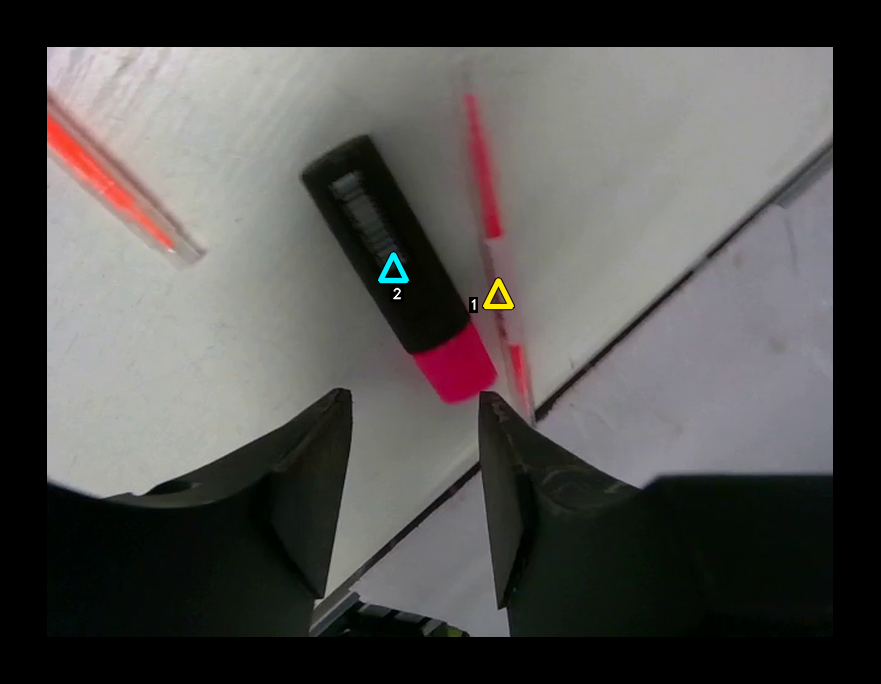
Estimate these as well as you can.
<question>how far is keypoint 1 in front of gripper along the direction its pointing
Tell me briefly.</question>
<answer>Estimated 5 cm.</answer>
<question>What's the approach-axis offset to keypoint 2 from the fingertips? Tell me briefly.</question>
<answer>Around 4 cm to go.</answer>
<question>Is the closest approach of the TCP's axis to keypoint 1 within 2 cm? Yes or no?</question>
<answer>No</answer>
